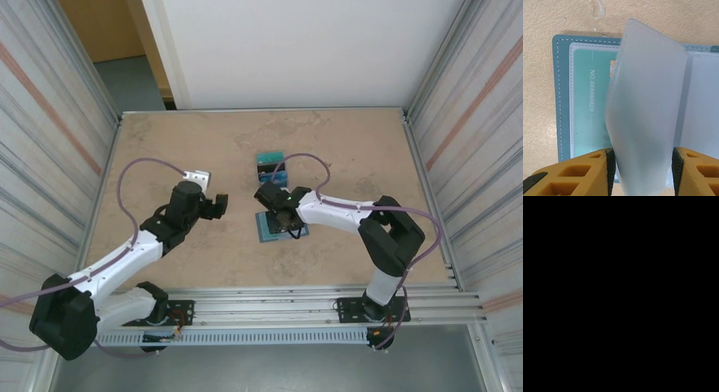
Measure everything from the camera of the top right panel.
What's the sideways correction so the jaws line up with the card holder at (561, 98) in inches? left: 2.2 inches
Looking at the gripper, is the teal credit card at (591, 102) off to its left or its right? left
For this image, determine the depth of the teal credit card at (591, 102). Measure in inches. around 4.2 inches
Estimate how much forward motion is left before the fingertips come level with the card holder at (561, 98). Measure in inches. around 1.1 inches
